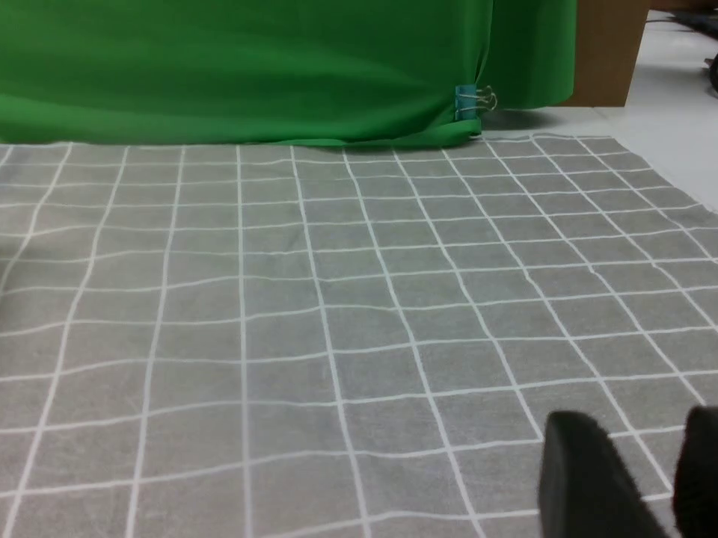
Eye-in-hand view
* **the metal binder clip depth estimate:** 58 cm
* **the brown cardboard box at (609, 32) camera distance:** 64 cm
